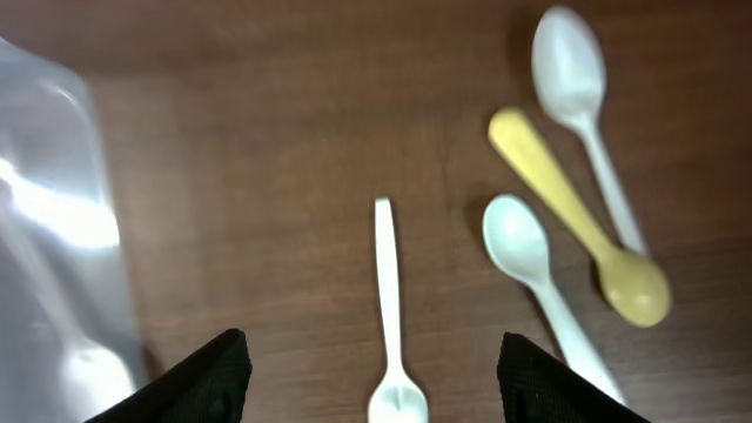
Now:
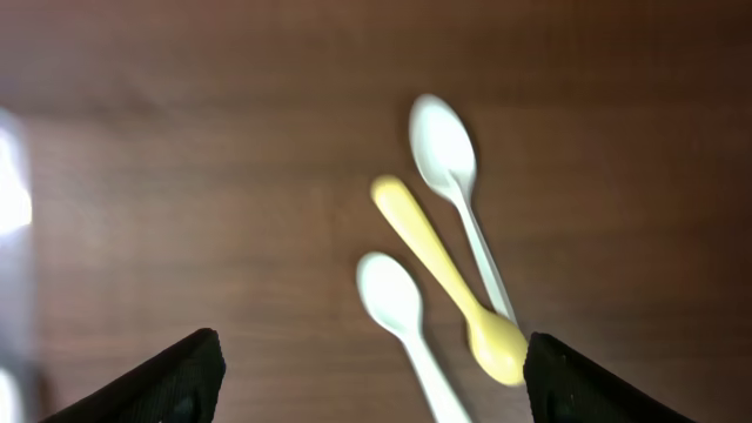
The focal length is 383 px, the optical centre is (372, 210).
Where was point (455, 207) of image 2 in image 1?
[579, 137]
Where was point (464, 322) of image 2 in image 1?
[593, 262]
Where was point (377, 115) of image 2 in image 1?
[486, 36]
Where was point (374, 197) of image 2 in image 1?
[492, 134]
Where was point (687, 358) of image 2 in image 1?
out of view
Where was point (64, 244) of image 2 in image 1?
[149, 215]
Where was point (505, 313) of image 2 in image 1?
[638, 249]
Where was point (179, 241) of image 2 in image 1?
[274, 200]
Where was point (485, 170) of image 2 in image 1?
[612, 91]
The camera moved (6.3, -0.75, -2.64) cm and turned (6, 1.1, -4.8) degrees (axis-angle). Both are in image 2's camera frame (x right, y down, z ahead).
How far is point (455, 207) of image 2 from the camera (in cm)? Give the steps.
In image 1: (579, 137)
Lens distortion: small
Corrected for the turn = (579, 137) rotated by (-6, -1.1, 4.8) degrees = (571, 195)
Disparity in x = 571 - 455 = 116 px
Pixels from centre = 571 - 372 = 199 px
Depth = (focal length * move right - pixels from centre * move ahead) / disparity = (383 * 6.3 - 199 * (-2.64)) / 116 = (2412.9 - (-525.36)) / 116 = 2938.26 / 116 = 25.3 cm
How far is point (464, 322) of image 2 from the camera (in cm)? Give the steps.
In image 1: (593, 262)
Lens distortion: small
Corrected for the turn = (593, 262) rotated by (-6, -1.1, 4.8) degrees = (581, 321)
Disparity in x = 581 - 464 = 117 px
Pixels from centre = 581 - 372 = 209 px
Depth = (focal length * move right - pixels from centre * move ahead) / disparity = (383 * 6.3 - 209 * (-2.64)) / 117 = (2412.9 - (-551.76)) / 117 = 2964.66 / 117 = 25.3 cm
